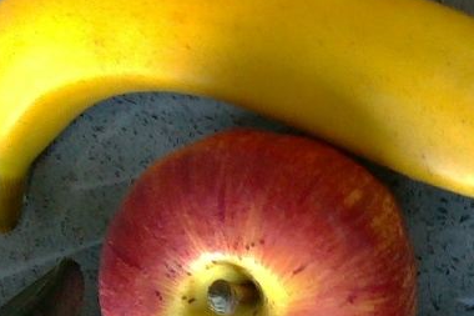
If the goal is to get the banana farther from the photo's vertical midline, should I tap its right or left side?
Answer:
left
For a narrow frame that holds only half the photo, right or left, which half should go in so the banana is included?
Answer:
right
